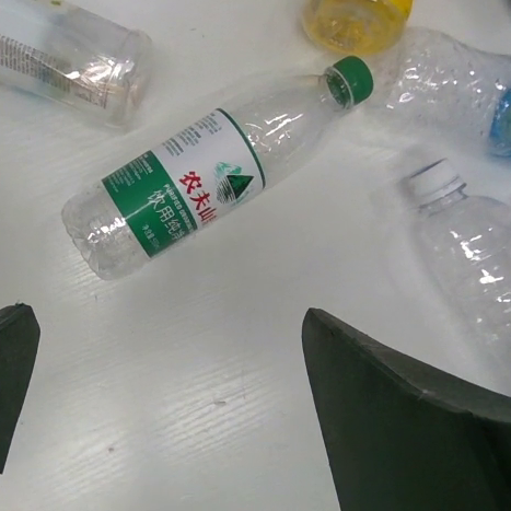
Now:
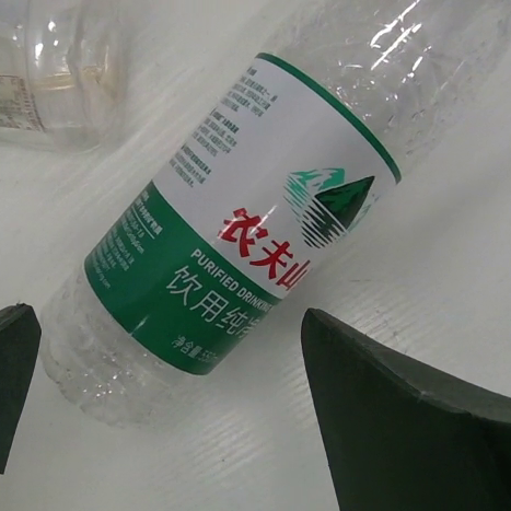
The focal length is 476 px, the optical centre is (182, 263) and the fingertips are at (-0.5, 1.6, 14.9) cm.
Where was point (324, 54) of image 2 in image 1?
[246, 118]
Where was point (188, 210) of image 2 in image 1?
[168, 165]
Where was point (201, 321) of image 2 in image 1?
[159, 220]
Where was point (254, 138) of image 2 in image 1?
[207, 142]
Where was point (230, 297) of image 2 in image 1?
[176, 212]
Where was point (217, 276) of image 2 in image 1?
[173, 199]
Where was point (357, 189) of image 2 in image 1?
[245, 180]
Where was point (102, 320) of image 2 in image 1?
[110, 207]
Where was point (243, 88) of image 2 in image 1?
[207, 120]
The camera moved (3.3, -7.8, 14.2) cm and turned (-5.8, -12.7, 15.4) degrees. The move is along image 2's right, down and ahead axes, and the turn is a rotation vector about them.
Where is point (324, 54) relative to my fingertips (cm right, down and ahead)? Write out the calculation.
Same point in image 1: (246, 118)
Lens distortion: small
Corrected for the turn = (246, 118) rotated by (5.8, 12.7, -15.4) degrees = (310, 27)
Disparity in y = 27 - 54 = -27 px
Pixels from centre = 27 - 263 = -236 px
Depth = (focal length * move down - pixels from centre * move ahead) / disparity = (476 * (-7.8) - (-236) * 14.2) / (-27) = (-3712.8 - (-3351.2)) / (-27) = -361.6 / (-27) = 13.4 cm
Right of the camera = (x - centre x) * depth / focal length = (324 - 182) * 13.4 / 476 = 4.0 cm
Down from the camera = (y - centre y) * depth / focal length = (54 - 263) * 13.4 / 476 = -5.9 cm
From the fingertips = (right, down, depth) - fingertips = (4.0, -5.9, 13.4) - (-0.5, 1.6, 14.9) = (4.5, -7.5, -1.5) cm
Between the fingers? no
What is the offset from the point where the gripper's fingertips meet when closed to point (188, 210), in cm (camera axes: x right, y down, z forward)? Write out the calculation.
Same point in image 1: (168, 165)
Lens distortion: small
Corrected for the turn = (168, 165) rotated by (5.8, 12.7, -15.4) degrees = (241, 106)
Disparity in y = 106 - 210 = -104 px
Pixels from centre = 106 - 263 = -157 px
Depth = (focal length * move down - pixels from centre * move ahead) / disparity = (476 * (-7.8) - (-157) * 14.2) / (-104) = (-3712.8 - (-2229.4)) / (-104) = -1483.4 / (-104) = 14.3 cm
Right of the camera = (x - centre x) * depth / focal length = (188 - 182) * 14.3 / 476 = 0.2 cm
Down from the camera = (y - centre y) * depth / focal length = (210 - 263) * 14.3 / 476 = -1.6 cm
From the fingertips = (right, down, depth) - fingertips = (0.2, -1.6, 14.3) - (-0.5, 1.6, 14.9) = (0.7, -3.2, -0.6) cm
Between the fingers? no
